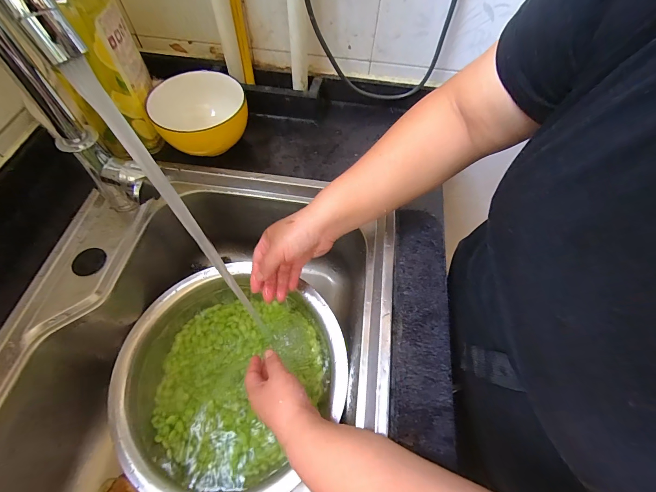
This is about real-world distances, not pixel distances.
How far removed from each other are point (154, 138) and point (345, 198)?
0.310m

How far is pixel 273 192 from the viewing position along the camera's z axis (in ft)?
1.517

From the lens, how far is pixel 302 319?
1.546ft

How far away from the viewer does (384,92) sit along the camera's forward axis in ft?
1.724

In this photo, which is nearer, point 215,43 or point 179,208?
point 179,208

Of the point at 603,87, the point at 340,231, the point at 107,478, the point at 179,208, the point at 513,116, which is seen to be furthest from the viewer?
the point at 107,478

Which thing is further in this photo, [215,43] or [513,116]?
[215,43]

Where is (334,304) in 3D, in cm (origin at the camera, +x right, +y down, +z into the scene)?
(1.1, 10.6, 56.3)

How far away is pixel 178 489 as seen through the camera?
0.358 metres

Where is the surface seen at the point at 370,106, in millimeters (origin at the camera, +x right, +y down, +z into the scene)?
(74, -242, 536)

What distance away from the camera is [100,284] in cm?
38.8

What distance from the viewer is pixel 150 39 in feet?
1.745

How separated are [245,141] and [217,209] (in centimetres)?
11.8

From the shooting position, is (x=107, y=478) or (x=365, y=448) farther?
(x=107, y=478)

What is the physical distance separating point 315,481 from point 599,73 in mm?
359

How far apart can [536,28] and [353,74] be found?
34.2cm

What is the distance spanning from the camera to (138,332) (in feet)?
1.428

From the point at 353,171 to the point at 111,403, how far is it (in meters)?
0.415

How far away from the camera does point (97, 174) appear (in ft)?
1.238

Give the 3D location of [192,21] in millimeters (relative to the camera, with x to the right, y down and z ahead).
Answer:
(-220, -365, 503)

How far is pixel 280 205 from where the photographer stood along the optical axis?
1.539 feet

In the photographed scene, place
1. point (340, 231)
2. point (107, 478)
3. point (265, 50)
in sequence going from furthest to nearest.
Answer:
point (265, 50), point (107, 478), point (340, 231)

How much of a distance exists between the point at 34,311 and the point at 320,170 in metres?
0.398
